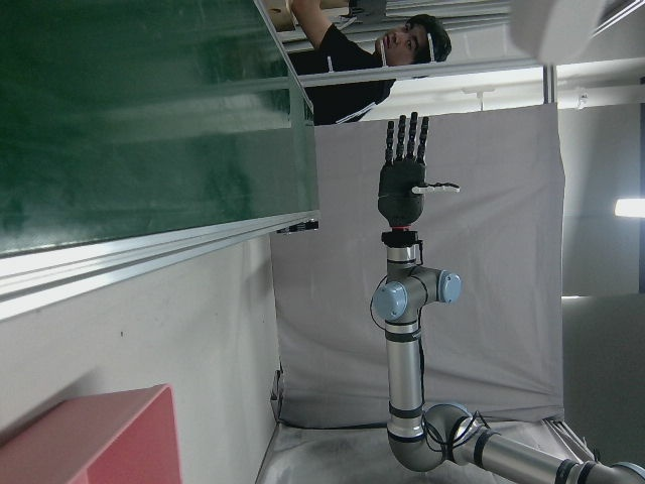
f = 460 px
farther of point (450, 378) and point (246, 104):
Point (450, 378).
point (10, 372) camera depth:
40.1 cm.
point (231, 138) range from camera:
40.2 cm.
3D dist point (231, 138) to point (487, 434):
100.4 cm.
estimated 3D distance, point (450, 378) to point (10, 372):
136.8 cm.
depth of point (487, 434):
110.3 cm.
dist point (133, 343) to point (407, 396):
66.6 cm.
